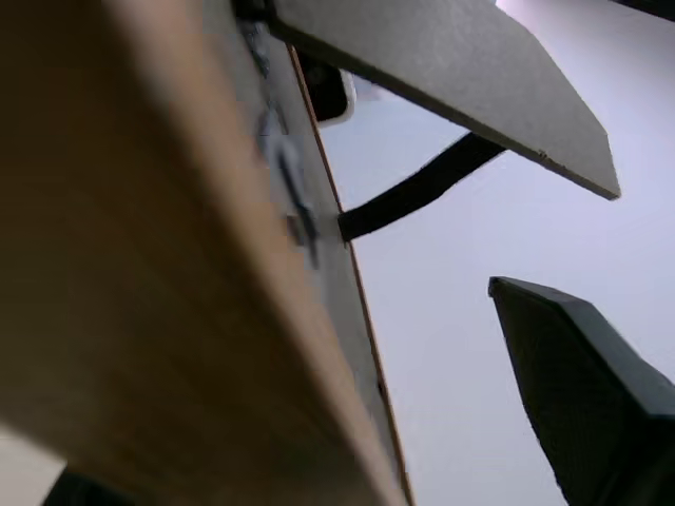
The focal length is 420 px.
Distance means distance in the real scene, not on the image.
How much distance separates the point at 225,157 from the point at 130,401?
33 mm

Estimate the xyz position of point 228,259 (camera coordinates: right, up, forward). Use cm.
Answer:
(-1.1, -0.1, 4.4)

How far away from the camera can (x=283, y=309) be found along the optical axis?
50mm

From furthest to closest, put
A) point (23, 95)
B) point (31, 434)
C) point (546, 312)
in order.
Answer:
point (546, 312) > point (31, 434) > point (23, 95)

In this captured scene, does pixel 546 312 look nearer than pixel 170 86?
No

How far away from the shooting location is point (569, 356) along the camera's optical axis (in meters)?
0.071

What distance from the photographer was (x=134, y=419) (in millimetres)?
54

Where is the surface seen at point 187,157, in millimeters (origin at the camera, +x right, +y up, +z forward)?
(-13, 9, 38)

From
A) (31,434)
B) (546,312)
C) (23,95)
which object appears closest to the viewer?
(23,95)

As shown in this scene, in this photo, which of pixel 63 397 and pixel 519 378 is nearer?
pixel 63 397

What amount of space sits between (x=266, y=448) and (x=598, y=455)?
2.07 inches

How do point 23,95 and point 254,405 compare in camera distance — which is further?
point 254,405

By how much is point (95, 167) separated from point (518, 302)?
3.37 inches

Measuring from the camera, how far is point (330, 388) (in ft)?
0.197

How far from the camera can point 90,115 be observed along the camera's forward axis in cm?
3.5

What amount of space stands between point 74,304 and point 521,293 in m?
0.084

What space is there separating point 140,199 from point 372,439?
5.9cm

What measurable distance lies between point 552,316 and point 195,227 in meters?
0.067

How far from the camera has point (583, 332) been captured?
6.9 cm

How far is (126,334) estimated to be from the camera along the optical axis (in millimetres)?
46

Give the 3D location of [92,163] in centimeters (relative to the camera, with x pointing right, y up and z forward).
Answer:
(-2.1, 0.8, 3.7)

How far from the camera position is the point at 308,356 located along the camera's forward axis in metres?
0.055

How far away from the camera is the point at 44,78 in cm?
3.3
